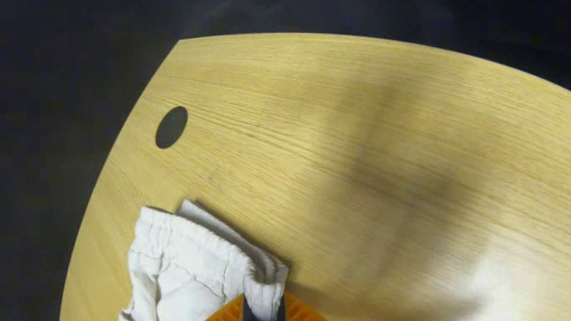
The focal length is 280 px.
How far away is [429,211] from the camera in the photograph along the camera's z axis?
138 mm

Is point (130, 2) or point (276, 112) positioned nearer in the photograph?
point (276, 112)

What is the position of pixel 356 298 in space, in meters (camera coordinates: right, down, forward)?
(0.044, 0.089, 0.135)

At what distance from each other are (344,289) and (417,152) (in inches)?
4.09

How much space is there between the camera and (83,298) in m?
0.28

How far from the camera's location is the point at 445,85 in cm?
16.4

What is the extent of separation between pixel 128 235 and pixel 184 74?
25.2 cm

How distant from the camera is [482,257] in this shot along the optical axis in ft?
0.36

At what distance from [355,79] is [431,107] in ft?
0.22

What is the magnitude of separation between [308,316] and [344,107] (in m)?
0.16

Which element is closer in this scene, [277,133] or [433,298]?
[433,298]

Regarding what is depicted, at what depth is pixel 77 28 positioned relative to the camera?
10.09 inches

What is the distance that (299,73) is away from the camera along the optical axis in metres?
0.23

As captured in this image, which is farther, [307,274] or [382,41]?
[382,41]

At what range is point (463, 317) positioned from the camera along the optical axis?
100mm

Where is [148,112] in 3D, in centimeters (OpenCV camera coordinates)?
(-19.6, -8.3, 35.1)

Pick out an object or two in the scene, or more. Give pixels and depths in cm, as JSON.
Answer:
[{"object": "white trousers", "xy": [172, 285], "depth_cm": 17.8}, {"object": "wooden table", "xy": [435, 149], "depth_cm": 15.1}]

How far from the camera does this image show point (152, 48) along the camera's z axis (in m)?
0.37
